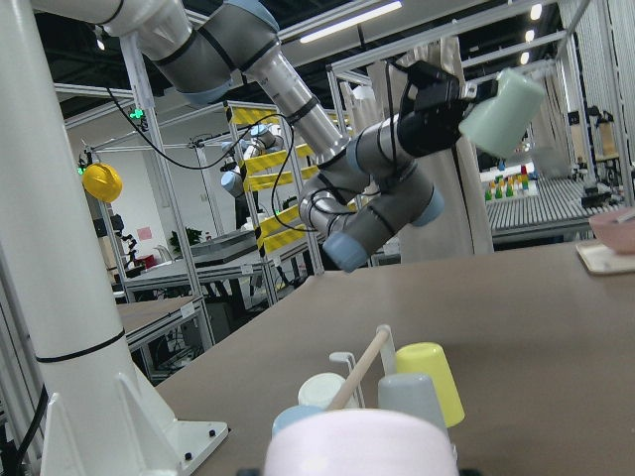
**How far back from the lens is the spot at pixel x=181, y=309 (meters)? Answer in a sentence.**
The estimated depth of the spot at pixel x=181, y=309 from the camera is 1.98 m.

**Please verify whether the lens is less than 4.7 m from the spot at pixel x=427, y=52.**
Yes

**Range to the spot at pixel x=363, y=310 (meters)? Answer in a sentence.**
The spot at pixel x=363, y=310 appears at a camera distance of 1.25 m.

